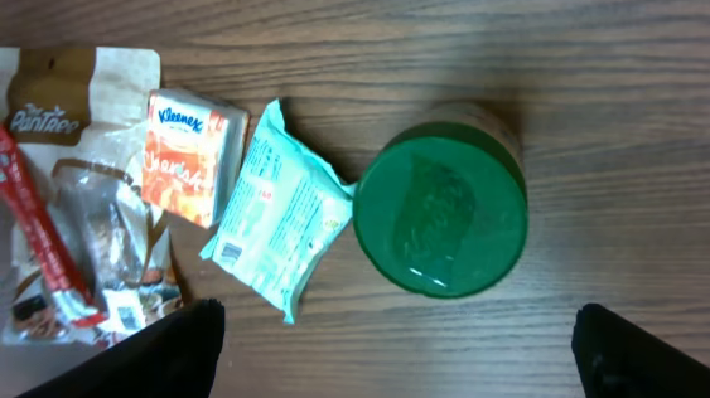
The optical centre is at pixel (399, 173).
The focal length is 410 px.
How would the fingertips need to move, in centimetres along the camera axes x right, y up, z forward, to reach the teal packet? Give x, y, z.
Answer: [-6.3, 1.5, 14.1]
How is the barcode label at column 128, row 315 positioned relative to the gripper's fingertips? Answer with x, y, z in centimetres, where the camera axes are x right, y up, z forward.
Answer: [-19.4, -6.7, 19.5]
